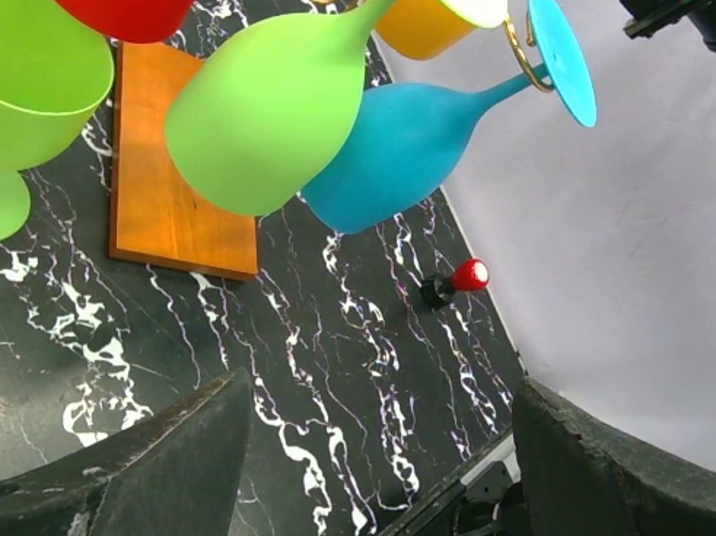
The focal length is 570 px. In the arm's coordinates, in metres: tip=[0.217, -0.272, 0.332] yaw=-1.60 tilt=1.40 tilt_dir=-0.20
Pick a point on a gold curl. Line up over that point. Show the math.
Gold curl: at (537, 80)
Spot straight below the gripper: (43, 508)
Offset right in the image ≈ 0.090 m
Offset up in the image ≈ 0.175 m
Image right, in the arm's axes = (cos(yaw), sin(yaw)) = (cos(-1.60), sin(-1.60)) = (-0.029, -1.000)
Image up, in the arm's axes = (-sin(yaw), cos(yaw)) = (1.000, -0.029)
Move = offset right * image right + offset up * image up = 0.090 * (-0.029, -1.000) + 0.175 * (1.000, -0.029) = (0.172, -0.095) m
Goal = tip + move = (0.217, -0.272) + (0.172, -0.095) = (0.389, -0.367) m
Distance to move = sqrt(0.172^2 + (-0.095)^2) = 0.196 m
Already lined up (within 0.02 m)? 0.196 >= 0.02, so no
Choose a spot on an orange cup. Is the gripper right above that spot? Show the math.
Orange cup: at (420, 28)
Spot straight below the gripper: (43, 508)
Offset right in the image ≈ 0.105 m
Offset up in the image ≈ 0.311 m
Image right, in the arm's axes = (cos(yaw), sin(yaw)) = (cos(-1.60), sin(-1.60)) = (-0.029, -1.000)
Image up, in the arm's axes = (-sin(yaw), cos(yaw)) = (1.000, -0.029)
Move = offset right * image right + offset up * image up = 0.105 * (-0.029, -1.000) + 0.311 * (1.000, -0.029) = (0.308, -0.114) m
Goal = tip + move = (0.217, -0.272) + (0.308, -0.114) = (0.525, -0.386) m
Distance to move = sqrt(0.308^2 + (-0.114)^2) = 0.328 m
Lined up (within 0.02 m)? 0.328 >= 0.02, so no
